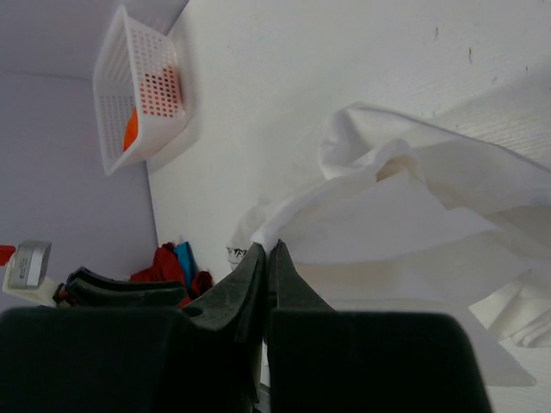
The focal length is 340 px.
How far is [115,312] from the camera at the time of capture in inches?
1.32

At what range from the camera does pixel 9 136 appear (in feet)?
2.49

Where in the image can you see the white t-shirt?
[413,215]

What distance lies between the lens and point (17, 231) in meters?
0.74

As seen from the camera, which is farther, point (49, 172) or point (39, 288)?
point (49, 172)

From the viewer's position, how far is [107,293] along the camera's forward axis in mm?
361

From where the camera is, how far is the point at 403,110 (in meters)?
0.31

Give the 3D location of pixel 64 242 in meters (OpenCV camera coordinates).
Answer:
(-0.518, 0.088, 0.793)

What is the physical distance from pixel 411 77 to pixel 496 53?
69mm

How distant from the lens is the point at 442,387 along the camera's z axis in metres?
0.03

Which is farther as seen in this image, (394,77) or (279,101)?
(279,101)

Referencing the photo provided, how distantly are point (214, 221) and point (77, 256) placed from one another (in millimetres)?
414

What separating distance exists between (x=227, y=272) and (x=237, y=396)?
56.3 centimetres

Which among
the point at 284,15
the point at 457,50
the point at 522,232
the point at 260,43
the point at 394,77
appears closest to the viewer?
the point at 522,232

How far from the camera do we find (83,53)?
0.76m

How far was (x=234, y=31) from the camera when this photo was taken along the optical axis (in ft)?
1.69

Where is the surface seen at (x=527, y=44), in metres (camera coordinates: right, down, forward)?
(0.170, -0.112, 0.232)

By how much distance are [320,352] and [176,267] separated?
0.73m
